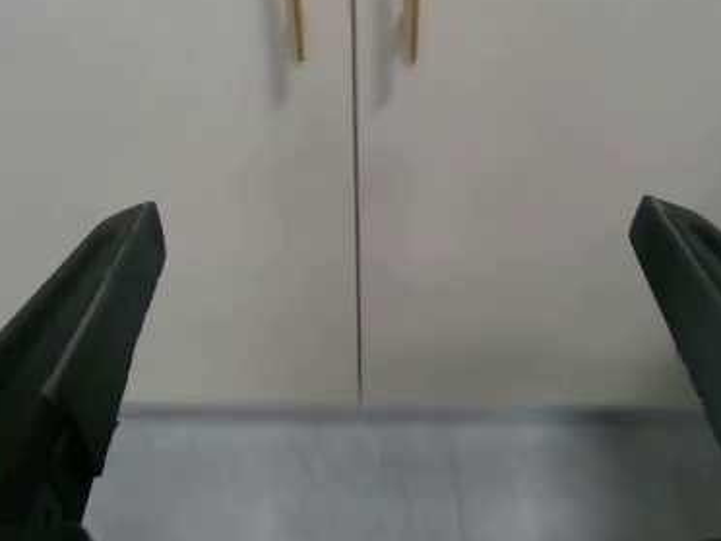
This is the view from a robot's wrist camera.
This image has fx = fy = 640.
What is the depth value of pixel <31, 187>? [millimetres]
about 577 millimetres
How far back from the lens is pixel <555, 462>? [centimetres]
about 87.8 centimetres
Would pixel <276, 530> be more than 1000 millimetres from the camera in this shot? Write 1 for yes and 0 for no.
0
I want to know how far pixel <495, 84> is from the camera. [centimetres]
about 50.7 centimetres
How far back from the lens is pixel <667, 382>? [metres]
about 0.772 metres
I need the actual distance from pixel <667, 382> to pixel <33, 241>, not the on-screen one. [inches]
about 28.4 inches
